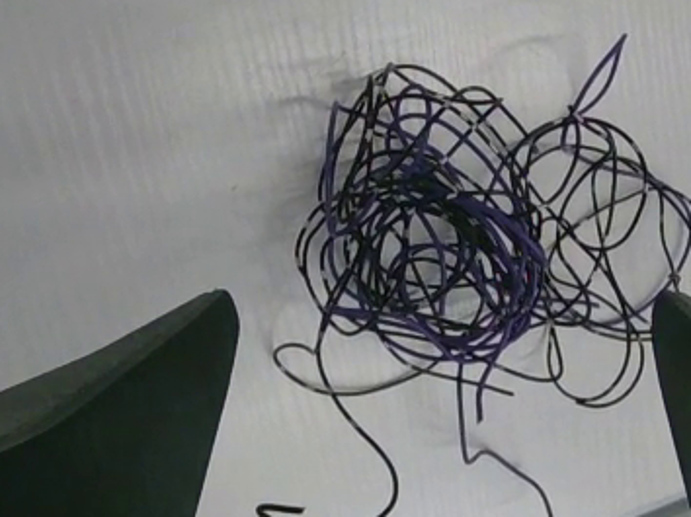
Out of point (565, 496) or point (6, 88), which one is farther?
point (565, 496)

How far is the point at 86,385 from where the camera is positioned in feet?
0.334

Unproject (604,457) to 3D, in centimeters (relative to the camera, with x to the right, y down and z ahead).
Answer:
(11.3, 8.7, 32.8)

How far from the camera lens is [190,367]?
12.9 centimetres

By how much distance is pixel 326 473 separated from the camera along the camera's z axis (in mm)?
300

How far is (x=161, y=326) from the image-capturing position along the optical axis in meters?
0.127

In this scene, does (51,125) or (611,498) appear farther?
(611,498)

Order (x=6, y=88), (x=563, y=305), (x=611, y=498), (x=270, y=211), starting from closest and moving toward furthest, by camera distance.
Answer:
(x=6, y=88) → (x=270, y=211) → (x=563, y=305) → (x=611, y=498)

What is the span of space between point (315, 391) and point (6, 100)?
0.142 metres

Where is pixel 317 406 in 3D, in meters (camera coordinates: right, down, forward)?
(-0.010, 0.055, 0.292)

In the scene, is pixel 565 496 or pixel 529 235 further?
pixel 565 496

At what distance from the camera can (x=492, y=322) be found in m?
0.260

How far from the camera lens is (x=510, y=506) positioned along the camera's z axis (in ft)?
1.054

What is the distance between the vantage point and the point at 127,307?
270 mm

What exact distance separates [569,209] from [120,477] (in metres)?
0.232

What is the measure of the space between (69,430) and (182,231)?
18.1 cm

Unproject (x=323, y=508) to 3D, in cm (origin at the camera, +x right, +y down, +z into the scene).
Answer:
(-0.8, 9.6, 30.2)

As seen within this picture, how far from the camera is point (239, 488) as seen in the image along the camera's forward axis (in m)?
0.293

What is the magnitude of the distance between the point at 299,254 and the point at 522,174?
8.9 cm

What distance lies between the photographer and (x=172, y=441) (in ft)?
0.399

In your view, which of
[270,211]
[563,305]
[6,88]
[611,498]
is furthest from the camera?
[611,498]

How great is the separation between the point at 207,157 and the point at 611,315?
175mm

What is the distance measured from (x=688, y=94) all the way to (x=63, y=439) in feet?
0.938
